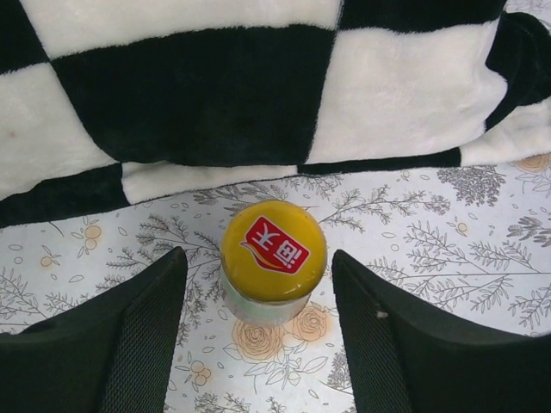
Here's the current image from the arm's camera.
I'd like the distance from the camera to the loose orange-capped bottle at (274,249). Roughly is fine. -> roughly 11cm
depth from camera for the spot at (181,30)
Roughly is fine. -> roughly 18cm
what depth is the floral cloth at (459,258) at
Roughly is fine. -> roughly 31cm
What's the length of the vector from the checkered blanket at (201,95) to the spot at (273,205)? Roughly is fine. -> roughly 13cm
